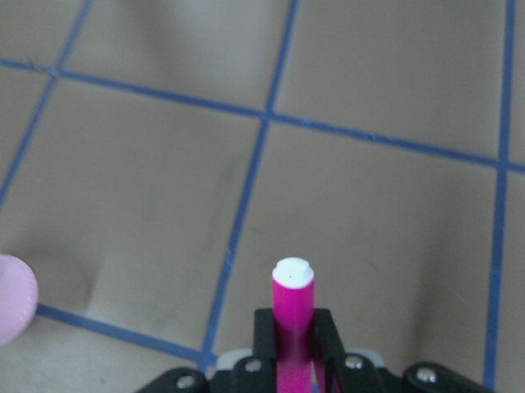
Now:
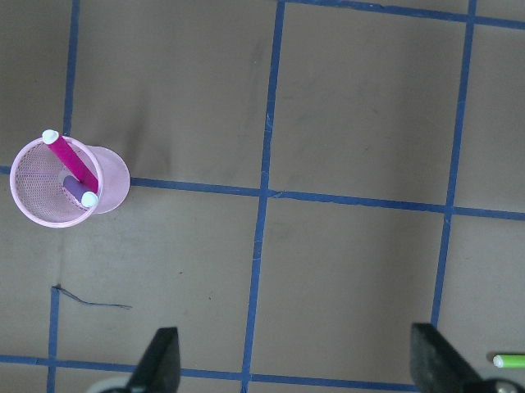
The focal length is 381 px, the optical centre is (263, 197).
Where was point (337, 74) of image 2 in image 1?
[325, 210]
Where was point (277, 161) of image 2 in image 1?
[231, 314]
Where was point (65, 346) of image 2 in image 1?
out of view
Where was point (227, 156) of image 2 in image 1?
[166, 297]
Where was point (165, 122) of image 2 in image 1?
[101, 240]
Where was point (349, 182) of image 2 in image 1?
hidden
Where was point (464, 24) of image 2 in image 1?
[494, 169]
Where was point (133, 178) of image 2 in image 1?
[40, 305]
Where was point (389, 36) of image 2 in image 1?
[395, 174]
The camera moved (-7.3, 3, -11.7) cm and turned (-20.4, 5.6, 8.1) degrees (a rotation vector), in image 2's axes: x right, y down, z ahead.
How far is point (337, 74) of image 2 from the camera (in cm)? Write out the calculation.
Match in image 1: (325, 210)
Lens distortion: small
With the camera's turn undone = (325, 210) rotated by (20.4, -5.6, -8.1) degrees = (281, 64)
Shift in x = 281 - 337 = -56 px
Pixels from centre = 281 - 263 = 18 px
Depth = (focal length · move right - pixels from centre · move ahead) / shift = (381 · (-7.3) - 18 · (-11.7)) / (-56) = (-2781.3 - (-210.6)) / (-56) = -2570.7 / (-56) = 45.9 cm
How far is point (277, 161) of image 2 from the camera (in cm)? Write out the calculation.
Match in image 1: (231, 314)
Lens distortion: small
With the camera's turn undone = (231, 314) rotated by (20.4, -5.6, -8.1) degrees = (202, 181)
Shift in x = 202 - 277 = -75 px
Pixels from centre = 202 - 263 = -61 px
Depth = (focal length · move right - pixels from centre · move ahead) / shift = (381 · (-7.3) - (-61) · (-11.7)) / (-75) = (-2781.3 - 713.7) / (-75) = -3495 / (-75) = 46.6 cm
